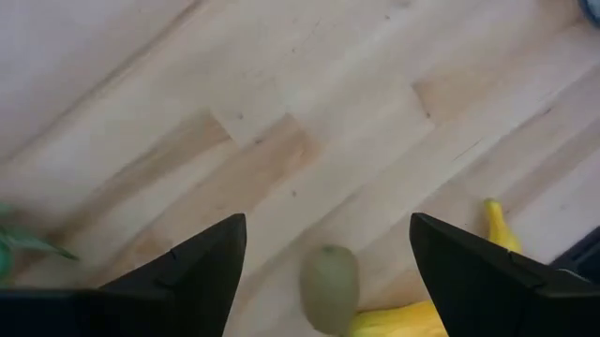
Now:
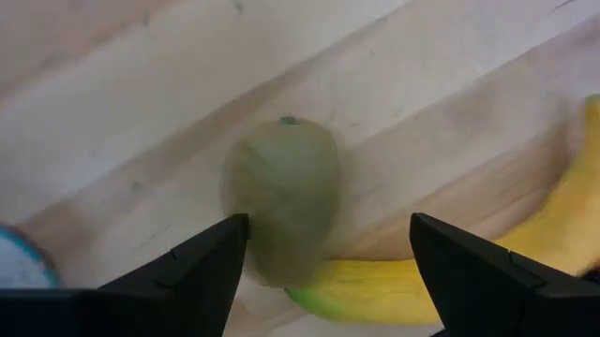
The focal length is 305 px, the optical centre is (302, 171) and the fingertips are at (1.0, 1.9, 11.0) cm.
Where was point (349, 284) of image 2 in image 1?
[374, 326]
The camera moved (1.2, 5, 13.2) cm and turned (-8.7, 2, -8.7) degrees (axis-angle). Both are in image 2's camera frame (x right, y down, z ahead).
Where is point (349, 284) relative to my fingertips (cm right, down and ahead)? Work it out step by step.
In image 1: (374, 326)
Lens distortion: small, but the shift is too small to rely on once the turn is undone
Estimated depth: about 14.3 cm
Right of the camera = (x - centre x) * depth / focal length = (349 - 302) * 14.3 / 305 = 2.2 cm
Down from the camera = (y - centre y) * depth / focal length = (284 - 171) * 14.3 / 305 = 5.3 cm
Offset = (right, down, depth) - fingertips = (2.2, 5.3, 14.3) - (1.0, 1.9, 11.0) = (1.2, 3.4, 3.3) cm
Between the fingers? no
